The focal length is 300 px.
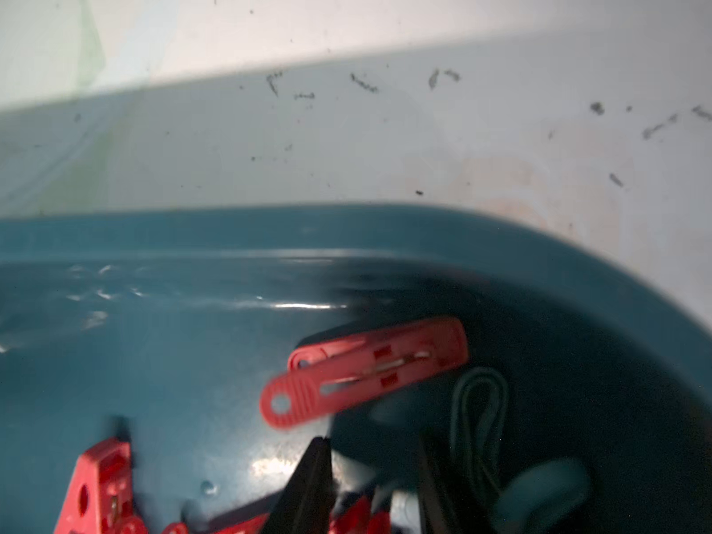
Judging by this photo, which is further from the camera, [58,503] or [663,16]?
[58,503]

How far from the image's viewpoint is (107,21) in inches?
4.71

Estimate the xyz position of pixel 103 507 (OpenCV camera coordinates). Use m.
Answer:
(-0.090, 0.080, 0.108)

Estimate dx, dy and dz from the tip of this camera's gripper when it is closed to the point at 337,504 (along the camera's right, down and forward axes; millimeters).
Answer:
(-10, 23, 8)

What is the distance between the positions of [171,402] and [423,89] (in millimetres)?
136

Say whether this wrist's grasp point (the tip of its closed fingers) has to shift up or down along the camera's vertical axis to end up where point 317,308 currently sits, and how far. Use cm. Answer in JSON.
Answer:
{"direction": "up", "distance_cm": 4.0}

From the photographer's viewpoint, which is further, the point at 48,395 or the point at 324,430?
the point at 48,395

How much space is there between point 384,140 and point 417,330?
0.058 meters

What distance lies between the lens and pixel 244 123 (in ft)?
0.358

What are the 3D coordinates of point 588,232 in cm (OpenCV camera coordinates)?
(7.0, -1.0, 8.8)

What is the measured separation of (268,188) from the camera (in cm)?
10.8

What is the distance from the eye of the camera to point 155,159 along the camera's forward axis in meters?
0.116

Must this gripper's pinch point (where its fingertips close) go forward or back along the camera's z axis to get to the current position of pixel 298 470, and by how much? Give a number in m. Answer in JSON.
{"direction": "back", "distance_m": 0.017}

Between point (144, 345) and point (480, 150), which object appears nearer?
point (480, 150)

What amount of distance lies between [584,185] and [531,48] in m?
0.042

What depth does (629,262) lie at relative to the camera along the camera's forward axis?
8.6 centimetres

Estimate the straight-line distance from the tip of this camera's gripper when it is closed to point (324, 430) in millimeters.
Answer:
17

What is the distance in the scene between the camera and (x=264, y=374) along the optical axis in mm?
105

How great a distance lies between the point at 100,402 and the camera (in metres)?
0.119

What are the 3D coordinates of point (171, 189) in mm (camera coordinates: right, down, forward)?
(-69, -27, 115)

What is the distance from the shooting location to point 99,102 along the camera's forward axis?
0.121m

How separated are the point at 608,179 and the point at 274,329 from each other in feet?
0.371

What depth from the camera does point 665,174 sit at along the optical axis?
84 mm

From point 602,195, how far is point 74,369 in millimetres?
195

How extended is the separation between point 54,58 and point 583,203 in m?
0.199
